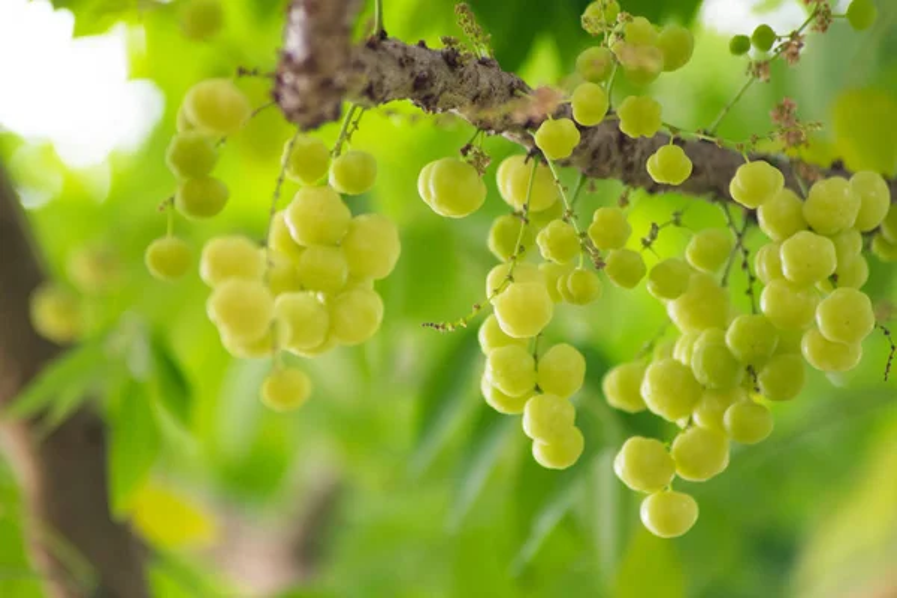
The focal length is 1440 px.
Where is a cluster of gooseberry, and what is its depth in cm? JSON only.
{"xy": [746, 344], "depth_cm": 45.5}
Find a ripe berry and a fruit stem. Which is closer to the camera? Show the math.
Ripe berry: at (217, 106), depth ≈ 38.6 cm
Fruit stem: at (510, 269), depth ≈ 43.2 cm
Compare the depths: 38.6 < 43.2
Closer: ripe berry
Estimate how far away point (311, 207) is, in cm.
42.2
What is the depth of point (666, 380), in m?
0.462
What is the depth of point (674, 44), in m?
0.439
